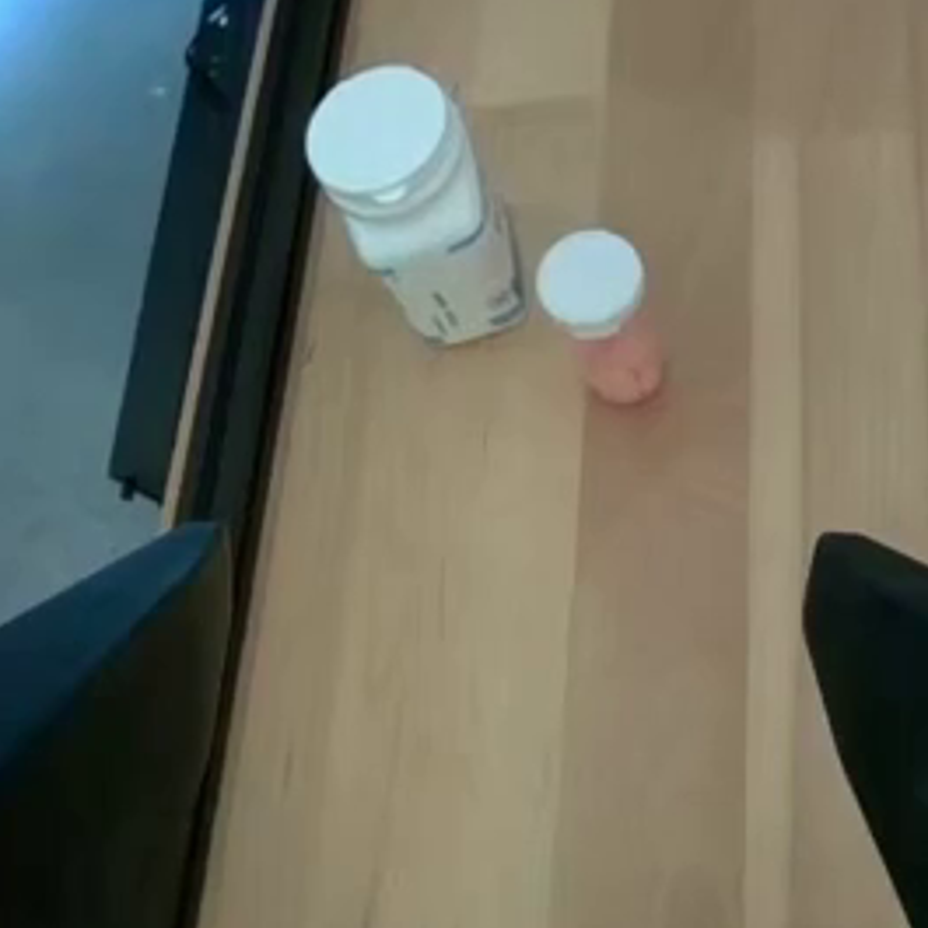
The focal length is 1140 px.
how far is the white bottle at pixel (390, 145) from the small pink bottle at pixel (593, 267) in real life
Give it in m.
0.060
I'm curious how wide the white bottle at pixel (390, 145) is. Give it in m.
0.036
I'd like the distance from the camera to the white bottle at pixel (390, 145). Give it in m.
0.289
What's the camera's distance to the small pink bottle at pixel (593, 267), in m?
0.282
